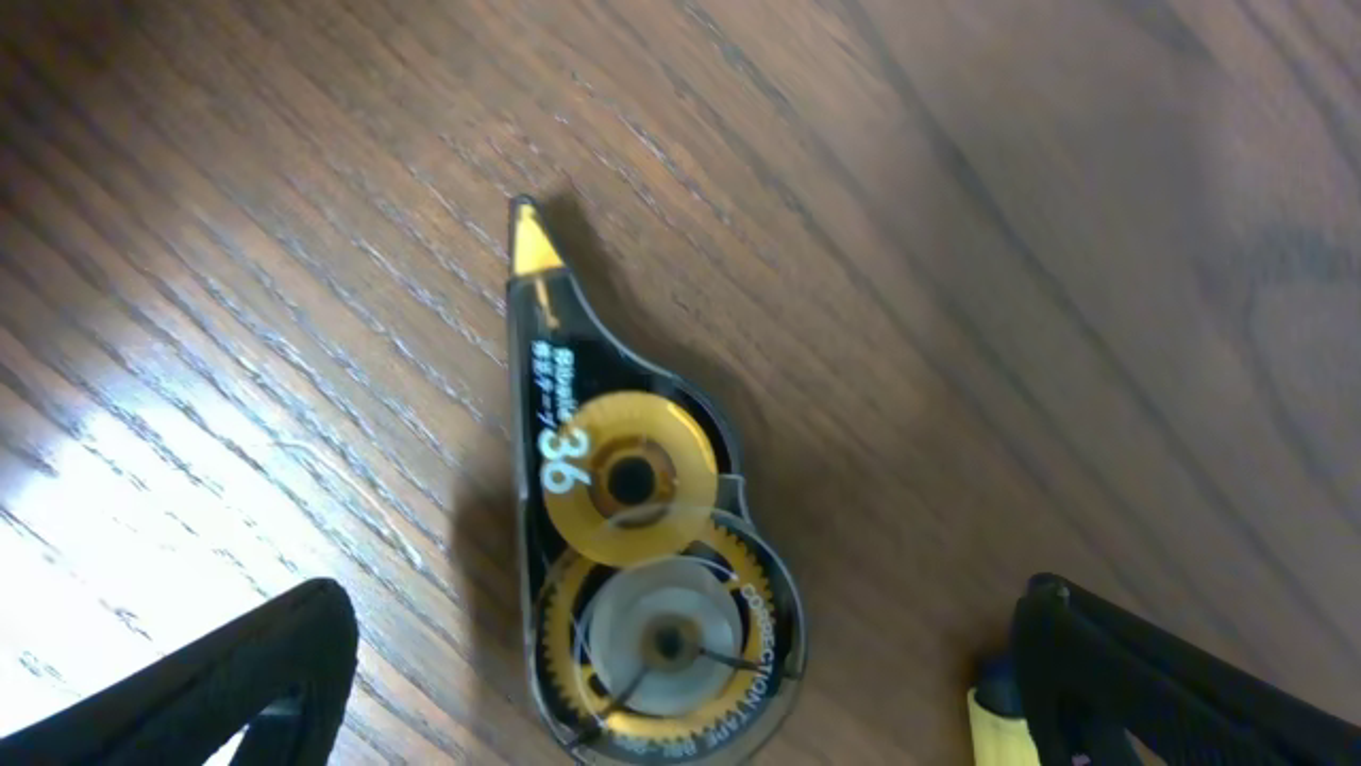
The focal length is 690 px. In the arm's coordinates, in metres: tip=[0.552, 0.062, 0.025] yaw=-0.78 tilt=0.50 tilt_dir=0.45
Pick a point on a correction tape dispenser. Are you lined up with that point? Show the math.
Correction tape dispenser: at (628, 556)
Spot straight below the gripper: (650, 593)
Offset right in the picture: about -0.004 m
Offset up in the picture: about 0.006 m
Picture right, in the arm's axes = (cos(yaw), sin(yaw)) = (cos(-0.78), sin(-0.78)) = (0.711, -0.703)
Picture up, in the arm's axes = (-sin(yaw), cos(yaw)) = (0.703, 0.711)
Move = offset right * picture right + offset up * picture up = -0.004 * (0.711, -0.703) + 0.006 * (0.703, 0.711) = (0.001, 0.007) m
New position = tip + move = (0.552, 0.062) + (0.001, 0.007) = (0.553, 0.069) m
Distance to move = sqrt(0.001^2 + 0.007^2) = 0.007 m
Lined up (within 0.02 m)? 0.007 < 0.02, so yes
